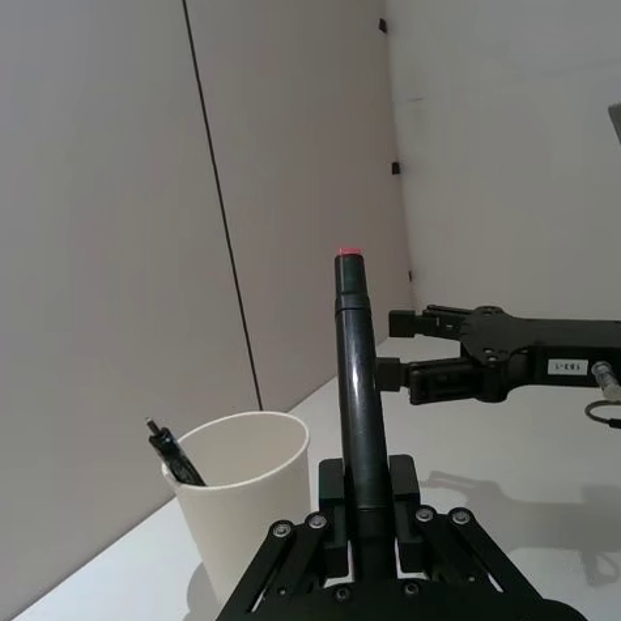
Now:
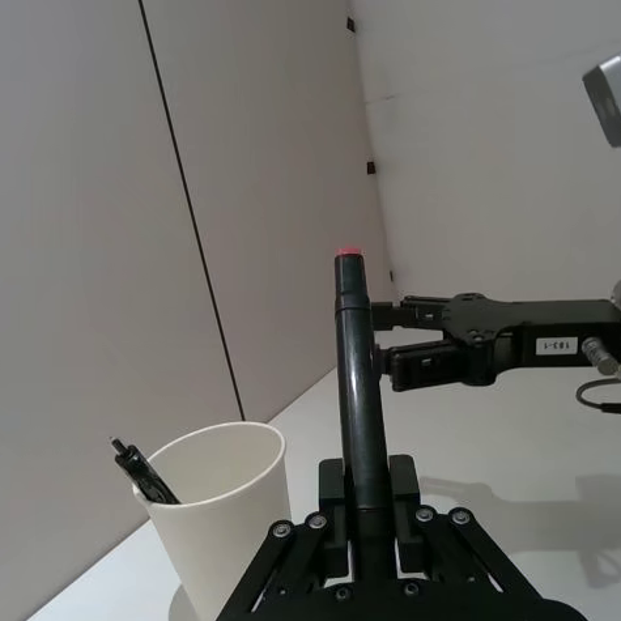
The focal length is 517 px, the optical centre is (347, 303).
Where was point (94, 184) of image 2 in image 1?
[133, 178]
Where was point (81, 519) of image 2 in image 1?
[108, 496]
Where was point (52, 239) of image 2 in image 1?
[93, 229]
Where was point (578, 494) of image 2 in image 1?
[585, 500]
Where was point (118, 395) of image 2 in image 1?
[146, 380]
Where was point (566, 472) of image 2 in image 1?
[574, 478]
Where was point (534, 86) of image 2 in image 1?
[562, 96]
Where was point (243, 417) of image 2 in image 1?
[261, 407]
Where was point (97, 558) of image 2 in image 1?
[120, 533]
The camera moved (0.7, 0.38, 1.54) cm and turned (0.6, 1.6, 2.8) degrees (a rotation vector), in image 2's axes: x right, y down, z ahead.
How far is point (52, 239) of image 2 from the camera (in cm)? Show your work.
Match in image 1: (93, 229)
Lens distortion: small
Without the rotation = (93, 229) rotated by (-0.6, -1.6, -2.8) degrees = (72, 246)
Parallax in x = 72 - 52 = 20 px
Pixels from centre = 72 - 347 = -275 px
Depth = (focal length × move right - pixels from centre × move ahead) / parallax = (517 × 0.7 - (-275) × 1.54) / 20 = (361.9 - (-423.5)) / 20 = 785.4 / 20 = 39.3 cm
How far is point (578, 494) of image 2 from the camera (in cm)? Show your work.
Match in image 1: (585, 500)
Lens distortion: small
Without the rotation = (585, 500) rotated by (-0.6, -1.6, -2.8) degrees = (578, 492)
Parallax in y = 492 - 494 = -2 px, too small to triangulate
Depth by eye ≈ 39.7 cm
